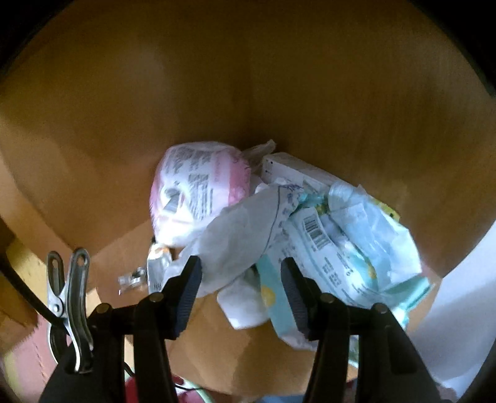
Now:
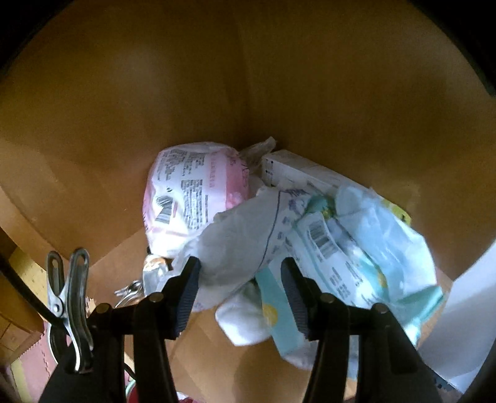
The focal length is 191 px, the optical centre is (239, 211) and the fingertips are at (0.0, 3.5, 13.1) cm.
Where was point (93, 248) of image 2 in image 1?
[99, 236]
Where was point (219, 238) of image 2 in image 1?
[222, 231]
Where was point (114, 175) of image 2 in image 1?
[123, 167]
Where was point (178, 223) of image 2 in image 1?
[184, 212]
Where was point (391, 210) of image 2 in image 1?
[380, 207]
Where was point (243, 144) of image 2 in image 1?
[245, 144]
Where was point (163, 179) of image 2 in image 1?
[172, 172]
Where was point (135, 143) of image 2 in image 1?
[145, 139]
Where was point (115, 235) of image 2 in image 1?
[122, 224]
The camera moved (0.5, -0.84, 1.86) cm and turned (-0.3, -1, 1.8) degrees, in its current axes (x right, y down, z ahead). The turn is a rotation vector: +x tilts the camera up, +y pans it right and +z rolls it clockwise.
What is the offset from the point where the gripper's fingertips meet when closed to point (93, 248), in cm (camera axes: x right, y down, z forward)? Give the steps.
In image 1: (99, 236)
Lens distortion: too large to triangulate
Estimated depth ≈ 22.3 cm
Right of the camera ≈ -22.2 cm
Down from the camera ≈ 5.7 cm
From the fingertips = (right, down, depth) − fingertips = (-22.2, 5.7, 22.3) − (0.0, 3.5, 13.1) = (-22.2, 2.2, 9.2) cm
Would the fingertips close on that exact spot? no
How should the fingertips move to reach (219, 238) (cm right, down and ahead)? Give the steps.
In image 1: (222, 231)
Lens distortion: small
Corrected for the turn = (222, 231) rotated by (0.3, 1, -1.8) degrees = (226, 230)
Parallax in y = 230 − 238 = -8 px, too small to triangulate
Estimated depth ≈ 12.9 cm
Right of the camera = (x − centre x) × depth / focal length = (219 − 239) × 12.9 / 191 = -1.4 cm
Down from the camera = (y − centre y) × depth / focal length = (238 − 211) × 12.9 / 191 = 1.8 cm
From the fingertips = (right, down, depth) − fingertips = (-1.4, 1.8, 12.9) − (0.0, 3.5, 13.1) = (-1.4, -1.7, -0.2) cm
Would the fingertips close on that exact spot? maybe
